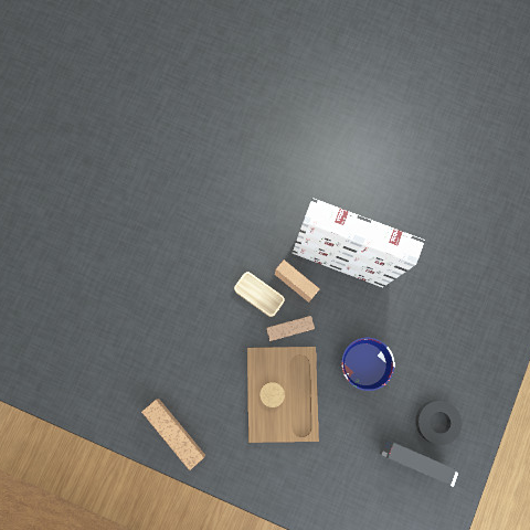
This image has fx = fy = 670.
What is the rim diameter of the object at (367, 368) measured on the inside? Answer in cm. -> 7.6
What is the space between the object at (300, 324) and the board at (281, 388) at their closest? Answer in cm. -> 1.0
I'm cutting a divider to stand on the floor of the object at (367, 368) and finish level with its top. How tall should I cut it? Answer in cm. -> 2.6
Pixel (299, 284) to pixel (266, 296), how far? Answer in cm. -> 7.1
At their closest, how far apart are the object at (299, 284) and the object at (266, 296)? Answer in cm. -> 2.0
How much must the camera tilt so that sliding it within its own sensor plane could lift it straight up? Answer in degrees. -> 80
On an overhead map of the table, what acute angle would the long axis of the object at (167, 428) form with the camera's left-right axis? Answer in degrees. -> 49
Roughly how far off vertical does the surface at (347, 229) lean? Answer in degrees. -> 90
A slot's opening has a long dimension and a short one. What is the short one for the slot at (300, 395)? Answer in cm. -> 3.1
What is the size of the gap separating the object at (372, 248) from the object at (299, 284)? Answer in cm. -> 2.5
